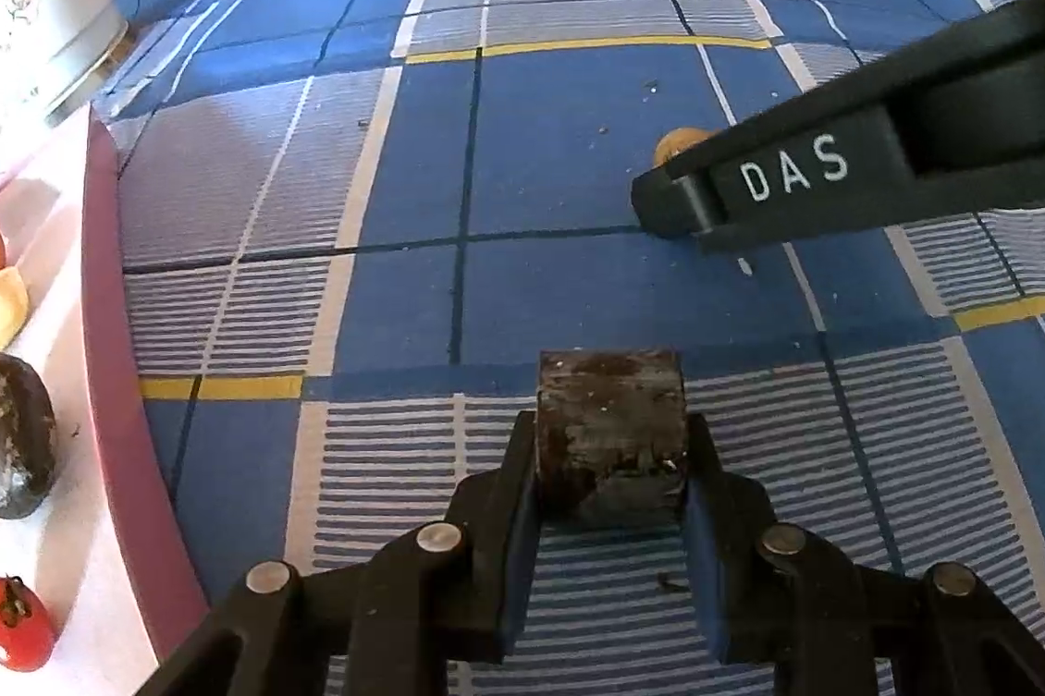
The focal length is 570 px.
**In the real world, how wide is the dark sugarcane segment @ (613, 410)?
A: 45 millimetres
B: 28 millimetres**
B: 28 millimetres

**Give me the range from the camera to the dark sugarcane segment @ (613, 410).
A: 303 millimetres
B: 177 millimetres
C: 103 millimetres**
C: 103 millimetres

